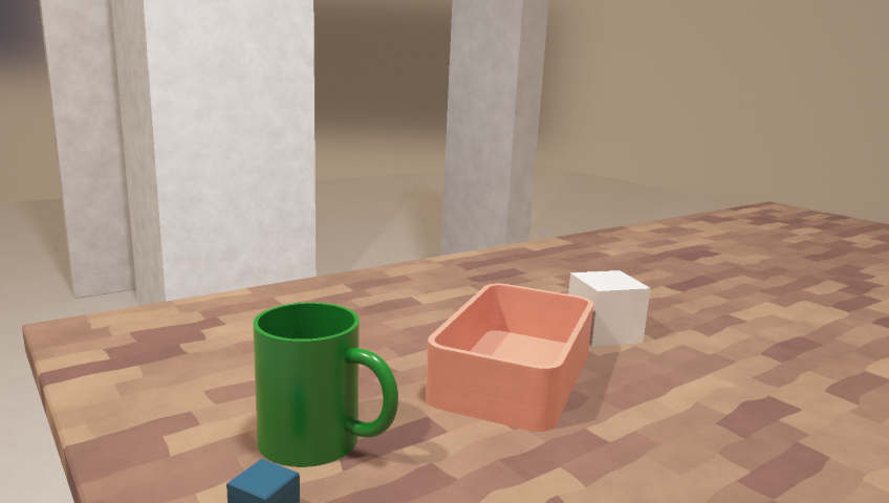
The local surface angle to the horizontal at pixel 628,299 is 90°.
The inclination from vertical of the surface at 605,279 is 90°.
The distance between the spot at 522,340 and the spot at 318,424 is 27cm.
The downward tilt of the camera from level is 16°.
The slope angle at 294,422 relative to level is 90°.
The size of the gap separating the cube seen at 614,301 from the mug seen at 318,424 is 26cm.
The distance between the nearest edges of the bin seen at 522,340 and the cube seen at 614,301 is 1cm.
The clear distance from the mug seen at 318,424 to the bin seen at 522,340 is 6cm.
